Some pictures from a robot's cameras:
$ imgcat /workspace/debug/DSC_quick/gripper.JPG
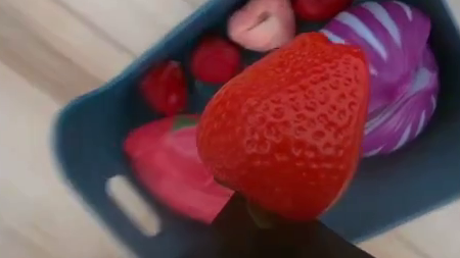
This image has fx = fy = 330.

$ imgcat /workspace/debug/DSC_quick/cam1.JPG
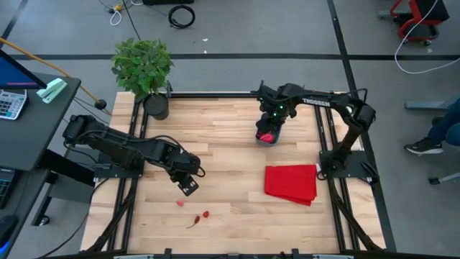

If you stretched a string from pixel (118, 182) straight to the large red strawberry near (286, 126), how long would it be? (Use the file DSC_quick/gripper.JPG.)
approx. 6.1 inches
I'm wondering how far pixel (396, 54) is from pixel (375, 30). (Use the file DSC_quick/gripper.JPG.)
approx. 0.4 inches
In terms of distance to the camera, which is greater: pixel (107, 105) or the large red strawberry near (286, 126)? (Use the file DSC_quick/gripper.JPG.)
pixel (107, 105)
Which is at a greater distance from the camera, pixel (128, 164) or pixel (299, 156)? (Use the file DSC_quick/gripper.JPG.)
pixel (128, 164)
